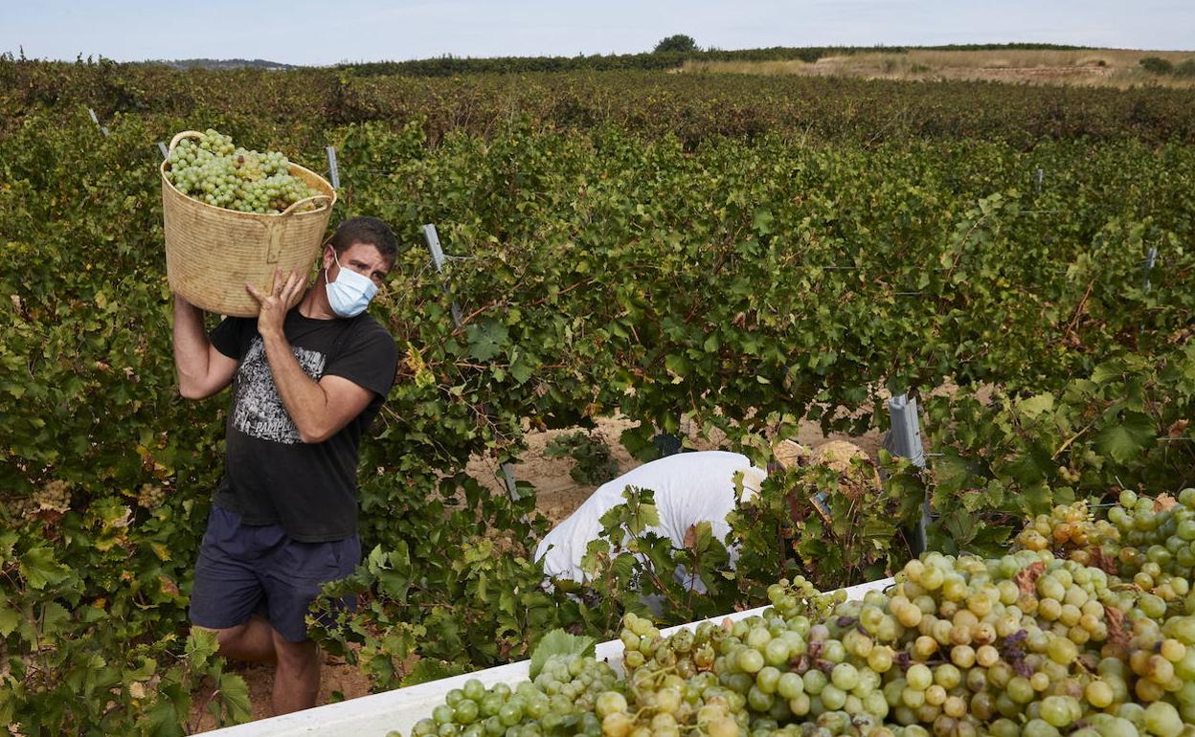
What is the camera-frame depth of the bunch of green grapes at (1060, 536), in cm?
141.2
